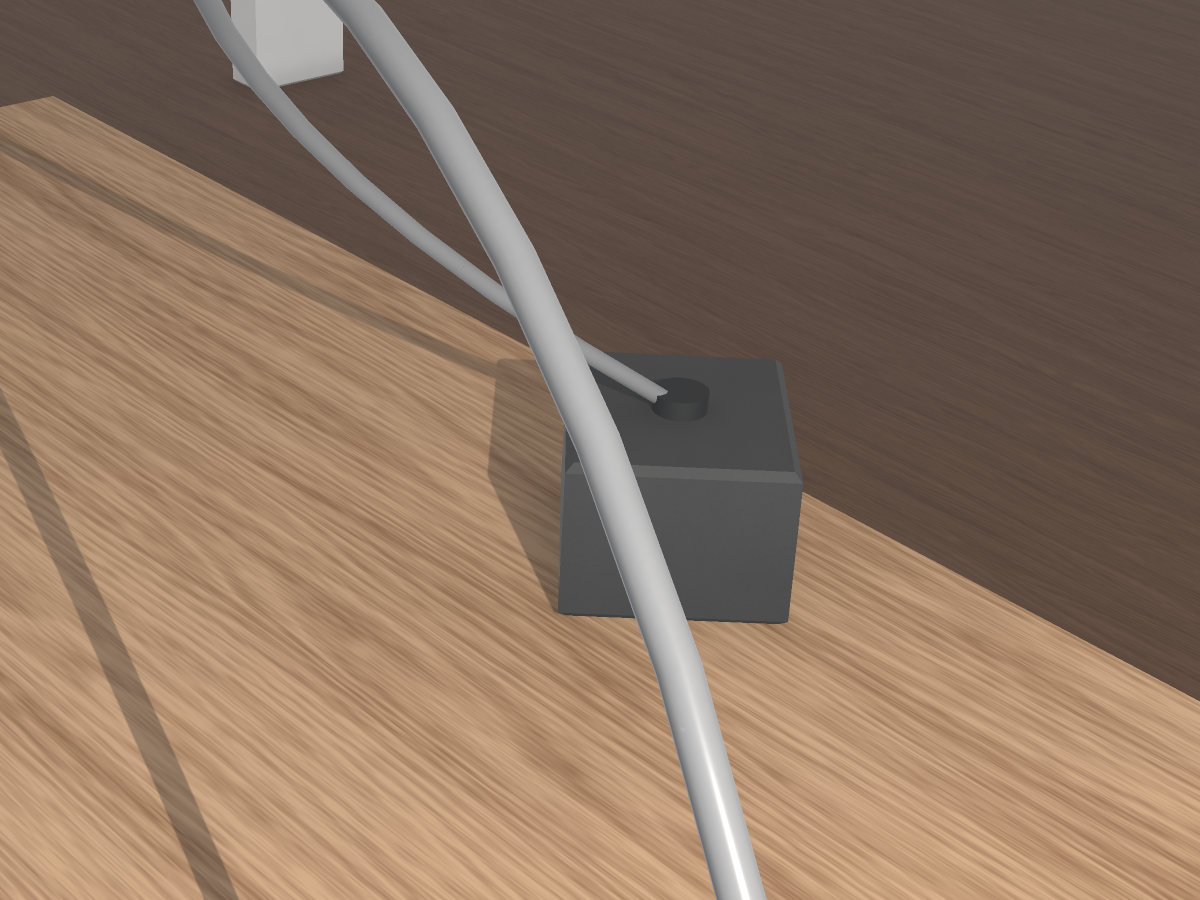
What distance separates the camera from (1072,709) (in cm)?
50.1

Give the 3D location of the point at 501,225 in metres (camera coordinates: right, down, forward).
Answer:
(-0.010, -0.022, 0.216)

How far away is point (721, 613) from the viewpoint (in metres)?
0.523

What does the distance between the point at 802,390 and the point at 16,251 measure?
1.672 meters

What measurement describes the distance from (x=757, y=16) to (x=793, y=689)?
312.0 cm

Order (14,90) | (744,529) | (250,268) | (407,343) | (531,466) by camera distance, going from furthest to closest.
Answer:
1. (14,90)
2. (250,268)
3. (407,343)
4. (531,466)
5. (744,529)

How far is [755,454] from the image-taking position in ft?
1.684

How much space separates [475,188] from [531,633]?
1.007 feet

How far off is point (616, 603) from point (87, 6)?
3061 millimetres

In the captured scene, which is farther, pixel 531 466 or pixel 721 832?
pixel 531 466

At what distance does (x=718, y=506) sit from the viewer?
50.9 centimetres

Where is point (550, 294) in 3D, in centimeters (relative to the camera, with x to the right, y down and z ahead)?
(-0.5, -1.5, 21.2)

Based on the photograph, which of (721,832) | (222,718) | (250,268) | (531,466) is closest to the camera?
(721,832)

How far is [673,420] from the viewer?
0.526 m

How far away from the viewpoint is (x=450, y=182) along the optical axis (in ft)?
0.727

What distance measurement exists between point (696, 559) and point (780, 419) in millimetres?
42

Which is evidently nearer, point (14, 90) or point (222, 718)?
point (222, 718)

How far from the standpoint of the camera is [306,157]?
285.5 cm

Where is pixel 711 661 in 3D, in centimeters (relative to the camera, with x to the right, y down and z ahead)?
(2.6, 5.0, 51.1)

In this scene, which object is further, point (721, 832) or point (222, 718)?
point (222, 718)

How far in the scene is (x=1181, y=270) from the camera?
8.760 feet

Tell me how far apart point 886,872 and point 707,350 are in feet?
6.439

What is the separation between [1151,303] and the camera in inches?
101.40
